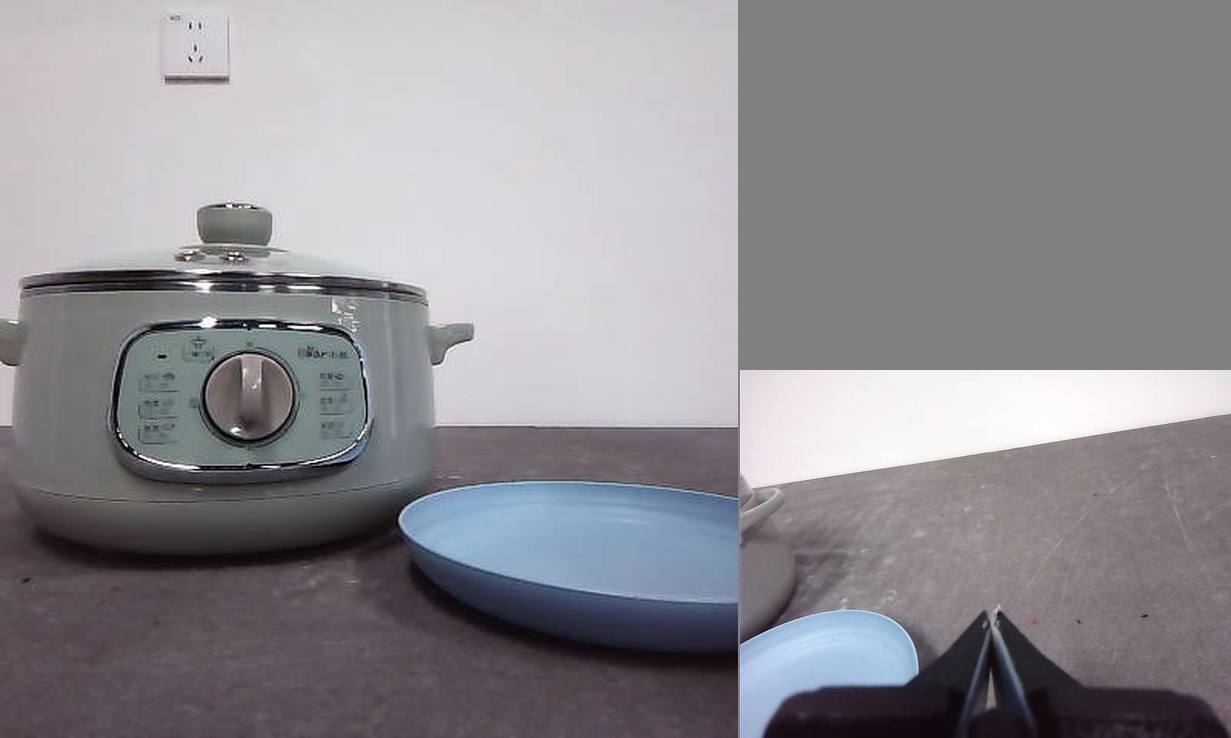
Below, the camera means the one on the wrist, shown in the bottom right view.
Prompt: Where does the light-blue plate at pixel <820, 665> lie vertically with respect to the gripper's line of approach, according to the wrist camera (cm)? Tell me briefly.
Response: Should be 12.3 cm down.

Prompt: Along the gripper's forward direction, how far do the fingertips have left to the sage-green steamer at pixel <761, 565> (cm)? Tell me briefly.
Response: About 18.9 cm.

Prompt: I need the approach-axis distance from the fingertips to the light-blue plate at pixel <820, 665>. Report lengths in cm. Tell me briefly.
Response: Roughly 12.5 cm.

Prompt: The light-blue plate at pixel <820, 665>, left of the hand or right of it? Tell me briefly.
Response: Should be left.

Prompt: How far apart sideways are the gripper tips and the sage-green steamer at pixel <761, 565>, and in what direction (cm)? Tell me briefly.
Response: Should be 21.8 cm left.

